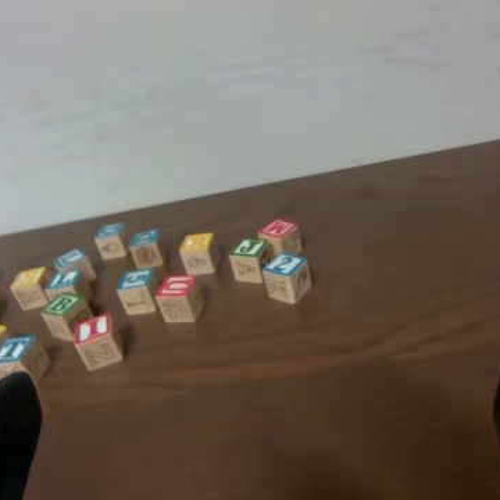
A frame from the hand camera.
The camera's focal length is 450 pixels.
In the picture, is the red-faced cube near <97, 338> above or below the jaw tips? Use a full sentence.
In the picture, the red-faced cube near <97, 338> is above the jaw tips.
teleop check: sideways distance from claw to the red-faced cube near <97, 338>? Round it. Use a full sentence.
To be in line with the red-faced cube near <97, 338>, the fingertips should slide 13 cm to the left.
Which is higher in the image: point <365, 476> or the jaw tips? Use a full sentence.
The jaw tips are higher in the image.
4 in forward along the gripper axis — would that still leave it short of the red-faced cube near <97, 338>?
yes
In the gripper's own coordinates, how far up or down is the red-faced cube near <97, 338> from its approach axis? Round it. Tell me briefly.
Go 14 cm down.
